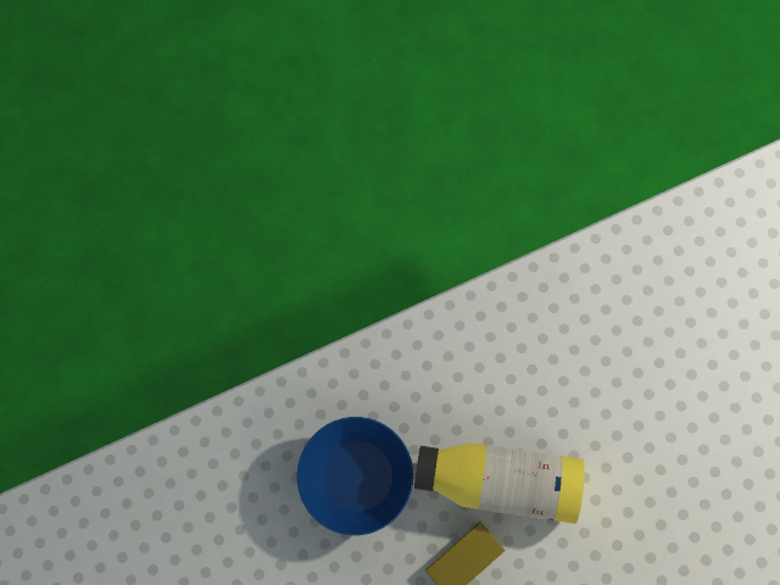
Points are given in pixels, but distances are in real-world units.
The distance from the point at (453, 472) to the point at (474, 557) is 6.6 cm.
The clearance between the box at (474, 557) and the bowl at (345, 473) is 4.3 cm.
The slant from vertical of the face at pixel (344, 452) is 89 degrees.
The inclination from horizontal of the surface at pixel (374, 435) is 55 degrees.
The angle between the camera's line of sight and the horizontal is 79 degrees.
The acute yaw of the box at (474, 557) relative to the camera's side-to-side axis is 41 degrees.
